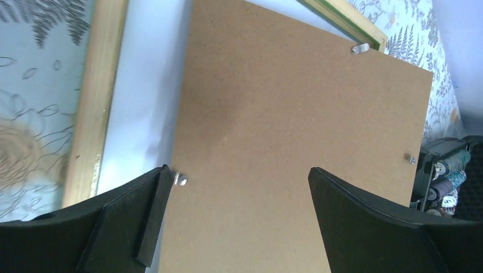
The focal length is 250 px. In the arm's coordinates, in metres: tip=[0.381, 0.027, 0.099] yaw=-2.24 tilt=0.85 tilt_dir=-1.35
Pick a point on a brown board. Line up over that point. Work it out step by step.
Brown board: pixel (294, 105)
Spot straight below the gripper: (200, 149)
Error right in the image ≈ 0.087 m
Error up in the image ≈ 0.030 m
Image right, in the arm's axes = (cos(yaw), sin(yaw)) = (cos(-2.24), sin(-2.24)) = (-0.620, -0.784)
Image up, in the arm's axes = (-sin(yaw), cos(yaw)) = (0.784, -0.620)
Move = error right · image right + error up · image up = 0.087 · (-0.620, -0.784) + 0.030 · (0.784, -0.620) = (-0.030, -0.087) m
Goal = tip + move = (0.381, 0.027) + (-0.030, -0.087) = (0.351, -0.060) m
Distance to move = √((-0.030)² + (-0.087)²) = 0.092 m
Lined up already (within 0.02 m)? 0.092 ≥ 0.02, so no
